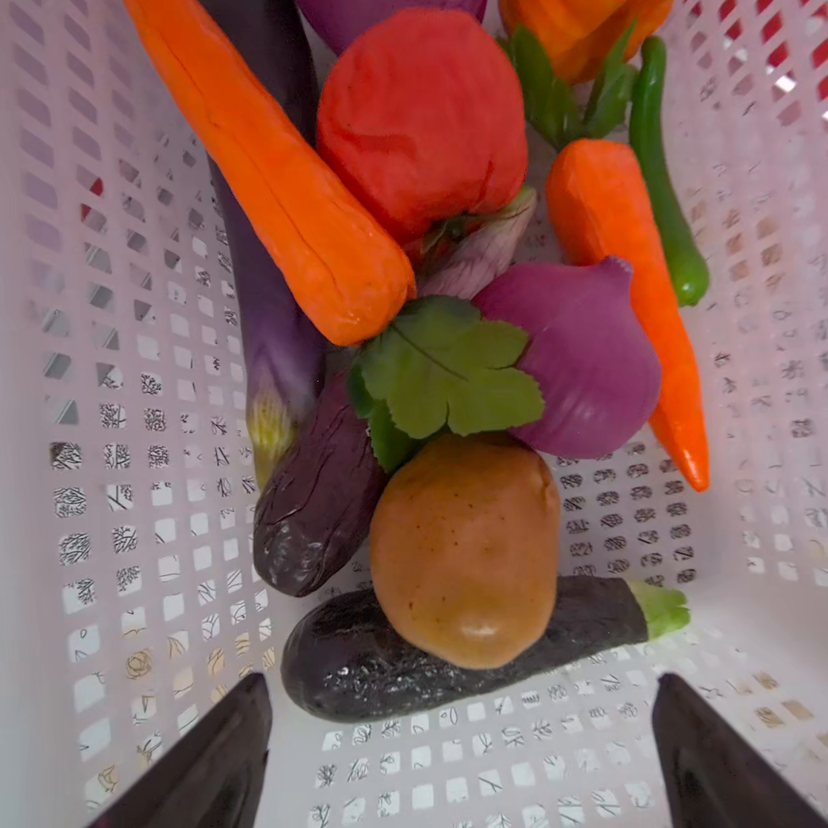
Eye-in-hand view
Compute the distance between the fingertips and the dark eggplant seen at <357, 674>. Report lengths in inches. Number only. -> 2.9
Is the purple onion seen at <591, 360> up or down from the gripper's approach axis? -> up
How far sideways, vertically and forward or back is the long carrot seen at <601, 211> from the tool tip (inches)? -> right by 2.2, up by 3.1, forward by 5.2
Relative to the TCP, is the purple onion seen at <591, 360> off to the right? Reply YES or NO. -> YES.
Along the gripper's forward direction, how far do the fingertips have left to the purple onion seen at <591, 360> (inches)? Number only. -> 3.0
